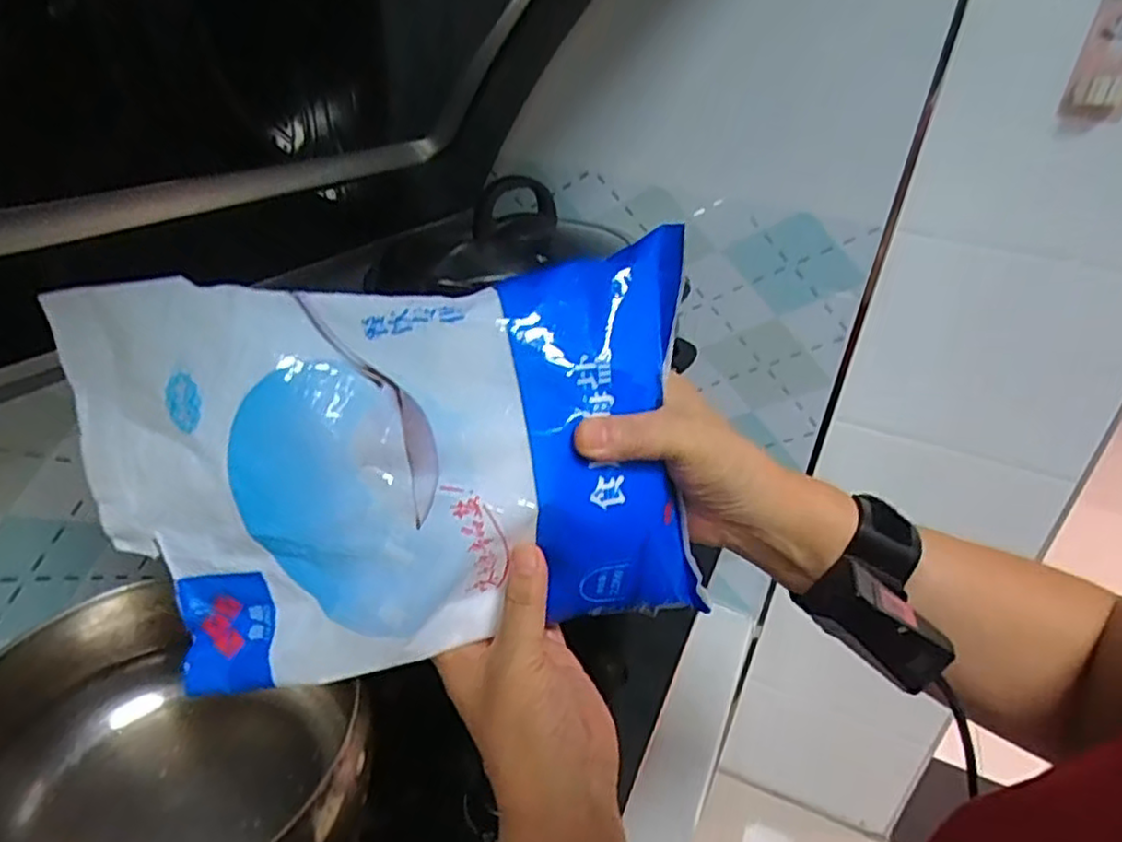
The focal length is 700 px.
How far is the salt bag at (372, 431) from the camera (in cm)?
34.3
